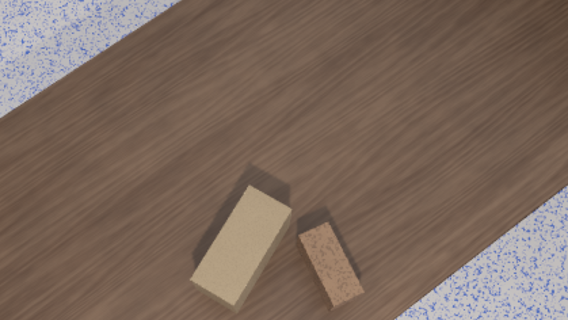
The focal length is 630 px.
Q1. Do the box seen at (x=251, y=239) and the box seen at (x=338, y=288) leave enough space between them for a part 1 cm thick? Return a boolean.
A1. true

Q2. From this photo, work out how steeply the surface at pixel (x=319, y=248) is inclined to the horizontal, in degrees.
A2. 0

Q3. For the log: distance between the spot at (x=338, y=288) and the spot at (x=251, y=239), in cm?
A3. 13

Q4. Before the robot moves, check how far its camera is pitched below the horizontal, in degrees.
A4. 70

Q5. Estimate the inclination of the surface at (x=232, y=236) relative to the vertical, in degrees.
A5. 90

